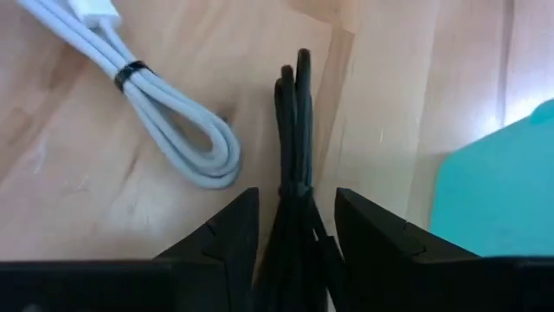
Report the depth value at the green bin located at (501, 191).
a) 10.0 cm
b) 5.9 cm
a)
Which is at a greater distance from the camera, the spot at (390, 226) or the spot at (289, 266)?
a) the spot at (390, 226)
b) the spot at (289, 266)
b)
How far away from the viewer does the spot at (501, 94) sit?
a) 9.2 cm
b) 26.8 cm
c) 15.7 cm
c)
